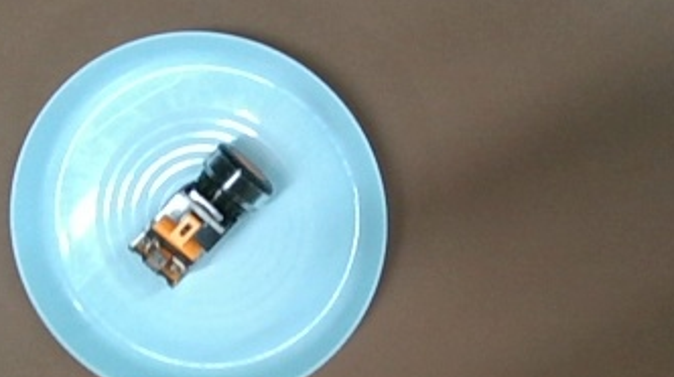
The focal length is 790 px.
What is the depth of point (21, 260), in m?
0.392
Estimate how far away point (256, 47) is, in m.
0.372
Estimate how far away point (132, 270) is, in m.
0.404
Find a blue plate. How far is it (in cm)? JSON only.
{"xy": [273, 303], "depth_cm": 40.4}
